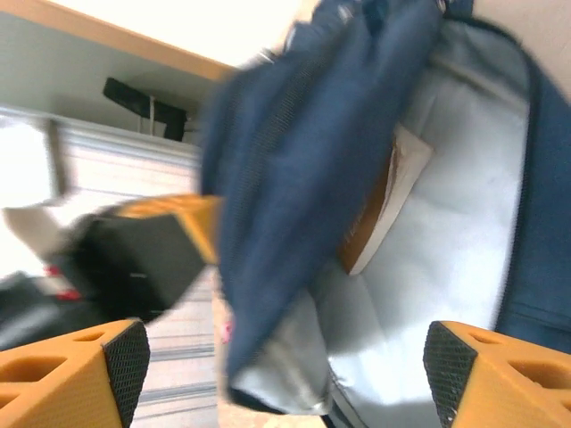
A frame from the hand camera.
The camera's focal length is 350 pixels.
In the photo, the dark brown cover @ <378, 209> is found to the right of the gripper.
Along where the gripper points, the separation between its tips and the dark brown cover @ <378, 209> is 0.221 m.
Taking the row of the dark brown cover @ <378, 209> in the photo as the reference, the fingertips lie below it.
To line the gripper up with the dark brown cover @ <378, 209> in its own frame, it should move 0.083 m to the right and 0.065 m down.
